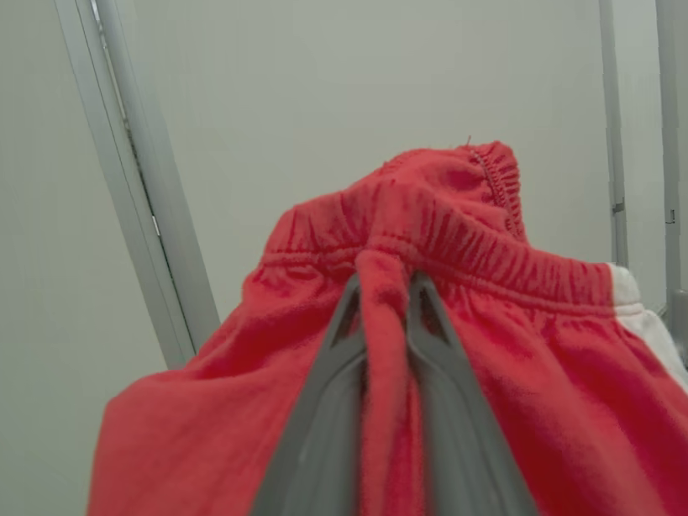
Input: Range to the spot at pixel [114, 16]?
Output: 0.415 meters
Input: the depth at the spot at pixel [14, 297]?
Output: 0.406 meters
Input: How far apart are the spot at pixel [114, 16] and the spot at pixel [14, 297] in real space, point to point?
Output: 0.280 meters
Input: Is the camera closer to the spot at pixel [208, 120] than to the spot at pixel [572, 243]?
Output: yes
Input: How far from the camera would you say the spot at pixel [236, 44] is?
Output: 0.484 meters
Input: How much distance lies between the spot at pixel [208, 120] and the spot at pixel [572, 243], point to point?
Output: 0.789 meters
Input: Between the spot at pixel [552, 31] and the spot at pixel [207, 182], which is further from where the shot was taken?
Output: the spot at pixel [552, 31]
